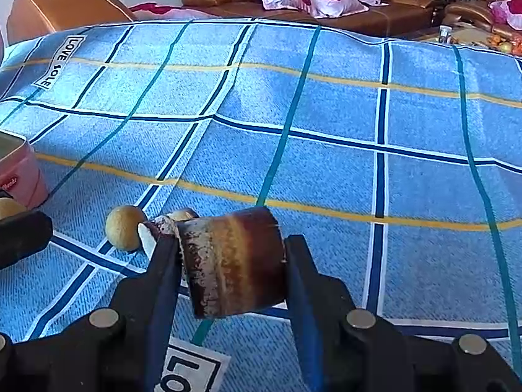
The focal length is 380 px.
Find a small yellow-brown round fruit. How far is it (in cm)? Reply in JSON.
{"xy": [122, 222], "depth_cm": 21.0}
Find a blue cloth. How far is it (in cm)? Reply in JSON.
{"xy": [435, 174], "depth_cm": 25.3}
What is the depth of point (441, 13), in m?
2.861
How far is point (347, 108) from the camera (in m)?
0.324
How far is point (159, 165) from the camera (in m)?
0.292
